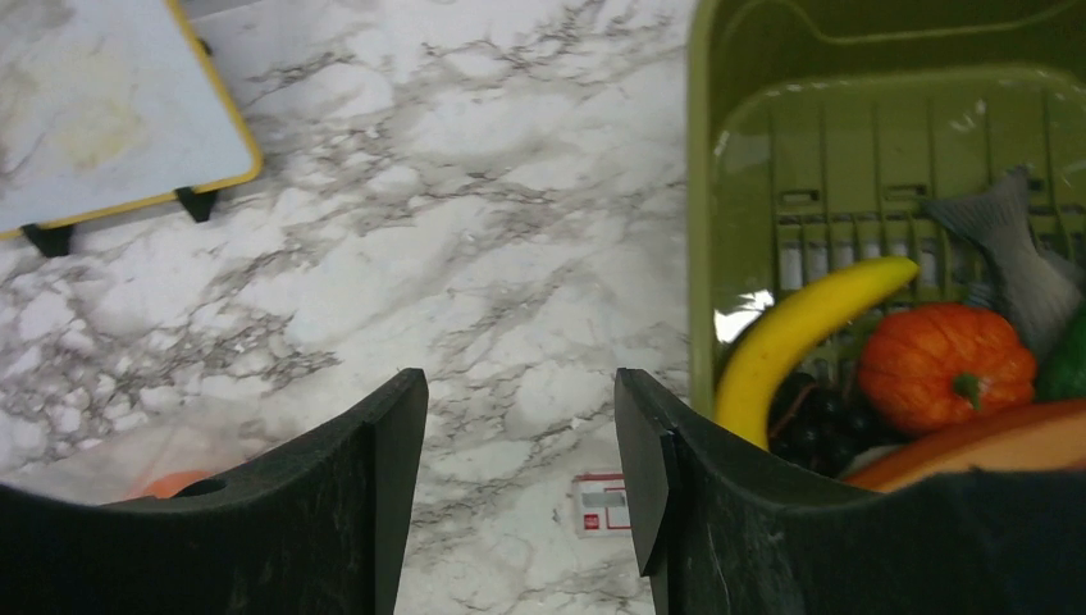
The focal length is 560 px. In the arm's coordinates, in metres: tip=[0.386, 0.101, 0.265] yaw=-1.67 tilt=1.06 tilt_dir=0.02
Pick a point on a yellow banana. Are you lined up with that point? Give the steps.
Yellow banana: at (849, 291)
Going straight down, the gripper lands at: (607, 395)
Offset right in the picture ≈ 0.143 m
Offset up in the picture ≈ 0.054 m
Picture right, in the arm's axes = (cos(yaw), sin(yaw)) = (cos(-1.67), sin(-1.67)) = (-0.099, -0.995)
Picture up, in the arm's axes = (-sin(yaw), cos(yaw)) = (0.995, -0.099)
Move = offset right × picture right + offset up × picture up = 0.143 × (-0.099, -0.995) + 0.054 × (0.995, -0.099) = (0.040, -0.148) m
Target = tip + move = (0.386, 0.101) + (0.040, -0.148) = (0.426, -0.047) m
Distance to move = √(0.040² + (-0.148)²) = 0.153 m
Lined up (within 0.02 m)? 0.153 ≥ 0.02, so no
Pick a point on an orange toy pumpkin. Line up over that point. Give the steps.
Orange toy pumpkin: at (948, 365)
Going straight down, the gripper lands at: (607, 395)
Offset right in the picture ≈ 0.182 m
Offset up in the picture ≈ 0.010 m
Picture right, in the arm's axes = (cos(yaw), sin(yaw)) = (cos(-1.67), sin(-1.67)) = (-0.099, -0.995)
Picture up, in the arm's axes = (-sin(yaw), cos(yaw)) = (0.995, -0.099)
Move = offset right × picture right + offset up × picture up = 0.182 × (-0.099, -0.995) + 0.010 × (0.995, -0.099) = (-0.008, -0.182) m
Target = tip + move = (0.386, 0.101) + (-0.008, -0.182) = (0.378, -0.081) m
Distance to move = √((-0.008)² + (-0.182)²) = 0.182 m
Lined up before moving (within 0.02 m)? 0.182 ≥ 0.02, so no
